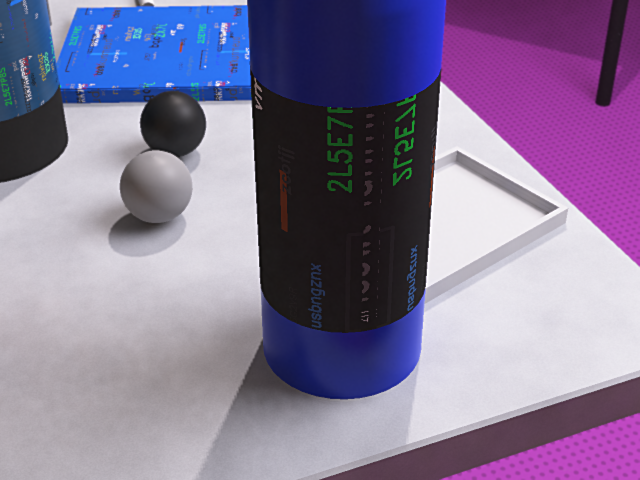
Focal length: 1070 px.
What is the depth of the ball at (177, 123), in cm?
63.2
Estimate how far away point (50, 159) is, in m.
0.641
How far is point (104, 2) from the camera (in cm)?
83.4
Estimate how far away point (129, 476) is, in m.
0.446
